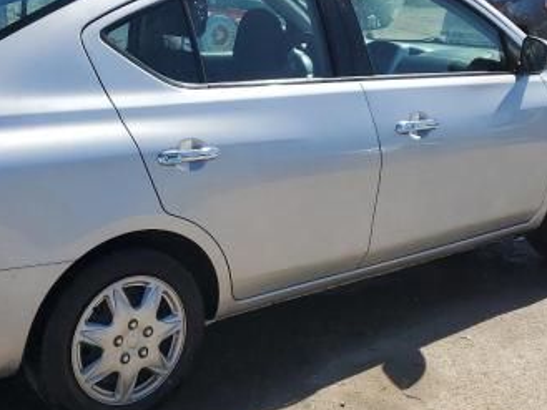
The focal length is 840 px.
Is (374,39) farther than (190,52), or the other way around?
(374,39)

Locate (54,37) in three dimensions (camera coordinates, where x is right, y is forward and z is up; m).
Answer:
(-0.75, 2.80, 0.58)

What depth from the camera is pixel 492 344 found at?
13.2 feet

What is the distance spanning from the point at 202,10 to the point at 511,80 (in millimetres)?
1781

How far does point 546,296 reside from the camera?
15.2 feet

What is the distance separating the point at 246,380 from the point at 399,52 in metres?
1.64

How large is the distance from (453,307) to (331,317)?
2.14ft

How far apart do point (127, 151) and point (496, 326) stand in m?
2.27

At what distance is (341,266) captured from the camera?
367cm

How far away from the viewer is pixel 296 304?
14.5ft

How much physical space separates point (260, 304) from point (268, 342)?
560mm

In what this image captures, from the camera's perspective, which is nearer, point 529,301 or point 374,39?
point 374,39

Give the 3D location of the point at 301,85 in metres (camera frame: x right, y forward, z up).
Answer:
(0.11, 3.42, 0.49)

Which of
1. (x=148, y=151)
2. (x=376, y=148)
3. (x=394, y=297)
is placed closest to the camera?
(x=148, y=151)

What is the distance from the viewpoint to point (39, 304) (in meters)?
2.69

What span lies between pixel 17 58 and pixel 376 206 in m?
1.67

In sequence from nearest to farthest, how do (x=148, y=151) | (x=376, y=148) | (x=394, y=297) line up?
(x=148, y=151)
(x=376, y=148)
(x=394, y=297)

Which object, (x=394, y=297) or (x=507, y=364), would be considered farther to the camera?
(x=394, y=297)

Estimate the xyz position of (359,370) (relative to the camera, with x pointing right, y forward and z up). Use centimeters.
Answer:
(37, 372, -72)

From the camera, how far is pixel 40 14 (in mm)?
2864

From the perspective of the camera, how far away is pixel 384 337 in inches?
159

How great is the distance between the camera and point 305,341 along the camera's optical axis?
4.00 metres

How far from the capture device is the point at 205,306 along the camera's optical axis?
3.33 metres
